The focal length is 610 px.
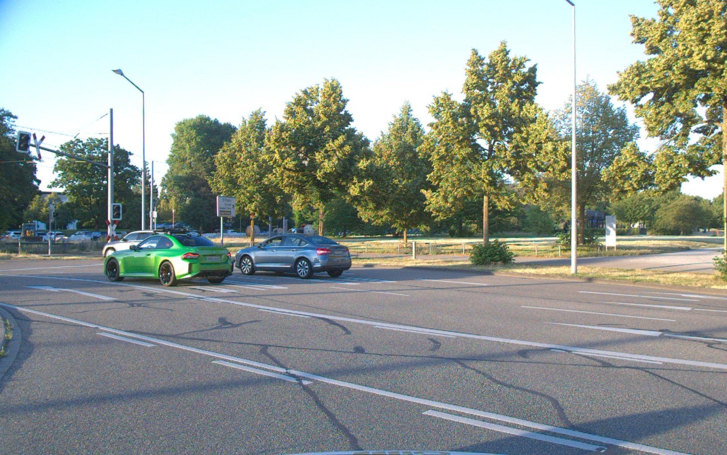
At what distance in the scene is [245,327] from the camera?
9.73m

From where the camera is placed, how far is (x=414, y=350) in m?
7.93

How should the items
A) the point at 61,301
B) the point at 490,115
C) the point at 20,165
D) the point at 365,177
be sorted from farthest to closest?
the point at 20,165 > the point at 365,177 > the point at 490,115 > the point at 61,301

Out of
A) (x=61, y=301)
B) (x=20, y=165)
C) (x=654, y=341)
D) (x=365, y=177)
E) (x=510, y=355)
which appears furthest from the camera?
(x=20, y=165)

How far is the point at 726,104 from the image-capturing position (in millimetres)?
19754

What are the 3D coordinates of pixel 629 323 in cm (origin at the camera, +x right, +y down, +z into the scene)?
(458, 167, 1078)

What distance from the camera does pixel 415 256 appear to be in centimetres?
3234

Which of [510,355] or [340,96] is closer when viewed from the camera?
[510,355]

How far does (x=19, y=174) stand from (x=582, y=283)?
57.1 metres

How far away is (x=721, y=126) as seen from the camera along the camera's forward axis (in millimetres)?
19922

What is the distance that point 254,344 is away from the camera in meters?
8.24

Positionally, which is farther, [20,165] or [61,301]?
[20,165]

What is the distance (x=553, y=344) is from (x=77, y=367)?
6088mm

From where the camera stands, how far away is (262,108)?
150 feet

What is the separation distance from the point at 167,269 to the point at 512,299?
9477 mm

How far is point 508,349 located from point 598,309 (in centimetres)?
535

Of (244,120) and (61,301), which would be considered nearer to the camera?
(61,301)

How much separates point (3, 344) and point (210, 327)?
9.42 feet

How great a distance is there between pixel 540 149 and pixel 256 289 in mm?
14017

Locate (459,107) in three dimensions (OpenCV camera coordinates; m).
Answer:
(3.99, -4.93, 27.16)

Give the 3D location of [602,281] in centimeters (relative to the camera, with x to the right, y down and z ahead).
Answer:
(777, 183, 2033)

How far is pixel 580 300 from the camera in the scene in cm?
1436

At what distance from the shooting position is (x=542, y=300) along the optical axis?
1435 cm
